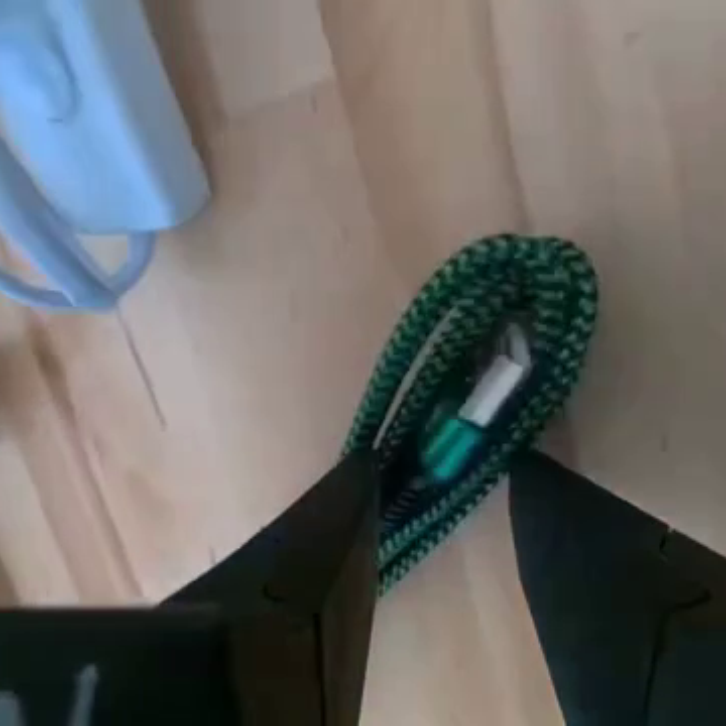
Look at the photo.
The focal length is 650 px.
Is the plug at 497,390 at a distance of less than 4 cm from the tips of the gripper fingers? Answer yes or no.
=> yes
